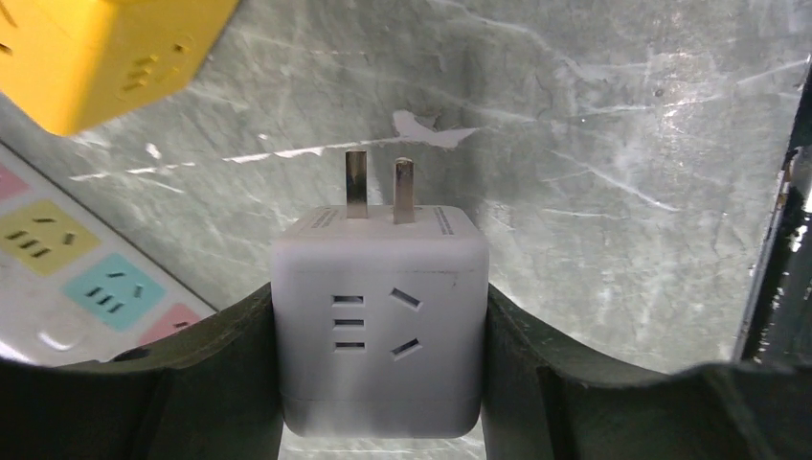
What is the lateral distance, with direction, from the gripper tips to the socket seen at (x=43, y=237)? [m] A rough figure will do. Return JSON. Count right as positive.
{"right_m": -0.17}
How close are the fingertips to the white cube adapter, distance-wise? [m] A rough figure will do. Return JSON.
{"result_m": 0.05}
